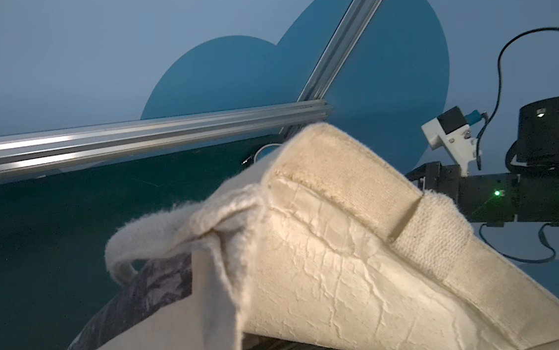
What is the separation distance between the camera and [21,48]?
0.317 m

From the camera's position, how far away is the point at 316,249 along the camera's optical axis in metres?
0.170

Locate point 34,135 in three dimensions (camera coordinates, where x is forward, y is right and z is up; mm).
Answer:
(356, -289, 46)

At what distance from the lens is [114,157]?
1.418ft

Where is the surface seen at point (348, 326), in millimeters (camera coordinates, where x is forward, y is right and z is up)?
(194, 39, -83)

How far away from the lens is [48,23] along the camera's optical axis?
0.326 meters

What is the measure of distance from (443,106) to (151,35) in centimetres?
50.4

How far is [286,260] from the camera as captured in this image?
17.1cm

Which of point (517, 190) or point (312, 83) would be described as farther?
point (312, 83)

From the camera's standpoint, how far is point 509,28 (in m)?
0.606

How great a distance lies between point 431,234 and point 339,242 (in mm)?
42

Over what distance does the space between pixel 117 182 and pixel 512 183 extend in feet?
1.597

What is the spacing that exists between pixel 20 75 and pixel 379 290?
1.295ft

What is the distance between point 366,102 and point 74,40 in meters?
0.542

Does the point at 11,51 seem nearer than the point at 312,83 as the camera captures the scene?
Yes

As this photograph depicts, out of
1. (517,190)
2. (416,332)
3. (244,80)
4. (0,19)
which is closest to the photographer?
(416,332)

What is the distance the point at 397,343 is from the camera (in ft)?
0.661

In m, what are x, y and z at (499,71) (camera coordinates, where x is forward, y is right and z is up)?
(0.617, 0.325, 0.139)

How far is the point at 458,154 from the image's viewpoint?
492mm

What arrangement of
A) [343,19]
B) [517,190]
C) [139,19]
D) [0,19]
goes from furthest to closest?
[343,19] > [517,190] > [139,19] > [0,19]

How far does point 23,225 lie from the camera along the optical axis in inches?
13.00

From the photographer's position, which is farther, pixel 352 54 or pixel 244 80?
pixel 352 54

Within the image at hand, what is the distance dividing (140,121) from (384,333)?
408mm
